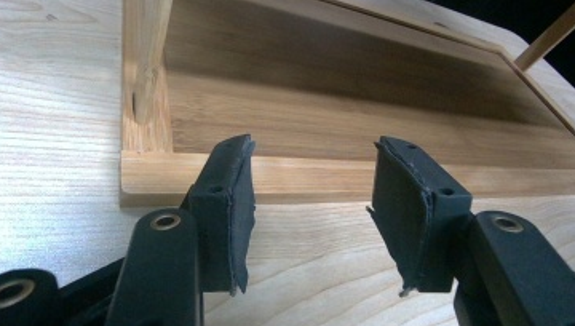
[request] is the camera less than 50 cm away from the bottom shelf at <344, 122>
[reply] yes
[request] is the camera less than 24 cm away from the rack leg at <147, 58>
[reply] yes
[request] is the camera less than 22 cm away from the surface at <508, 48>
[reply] no
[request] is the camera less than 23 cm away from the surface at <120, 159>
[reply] yes
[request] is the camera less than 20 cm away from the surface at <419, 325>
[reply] yes
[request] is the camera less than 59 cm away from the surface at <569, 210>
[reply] yes
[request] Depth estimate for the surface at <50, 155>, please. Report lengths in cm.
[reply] about 13 cm
